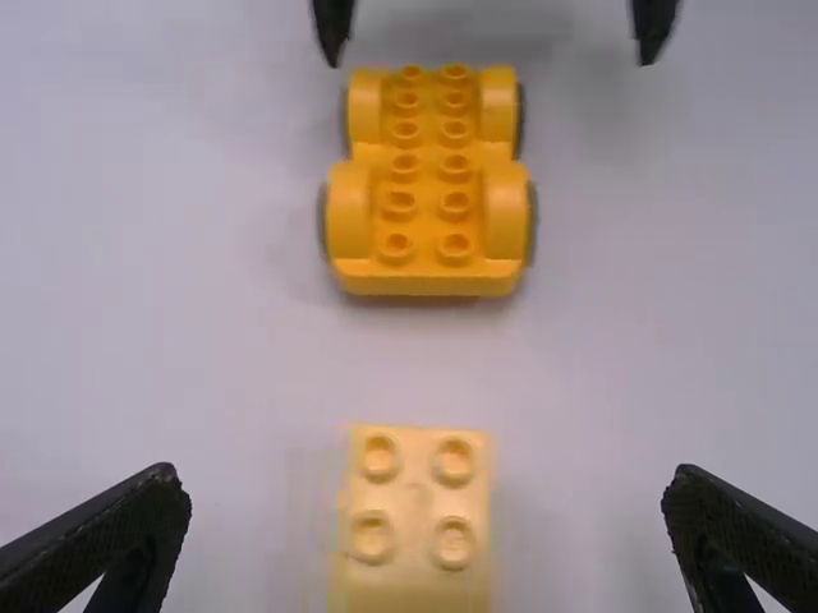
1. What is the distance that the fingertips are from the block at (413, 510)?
Roughly 0.9 cm.
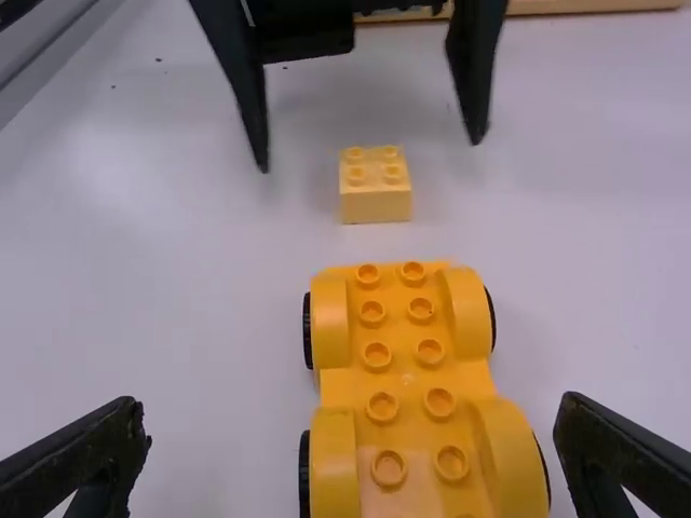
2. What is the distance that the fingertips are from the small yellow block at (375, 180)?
Roughly 12.0 cm.
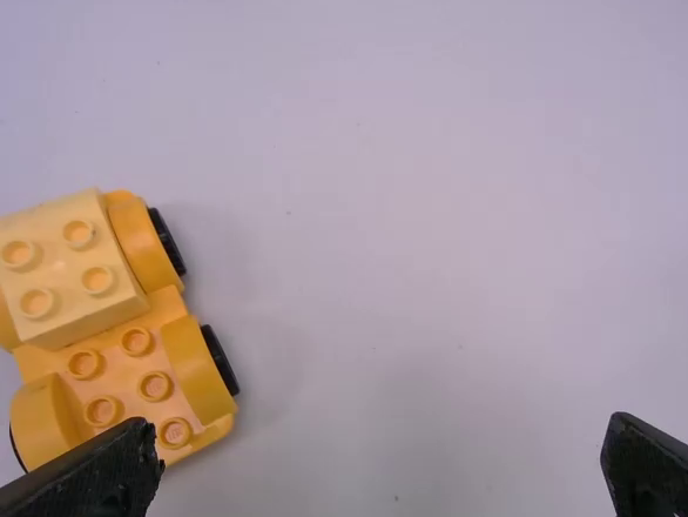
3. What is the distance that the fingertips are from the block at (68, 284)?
Roughly 10.3 cm.
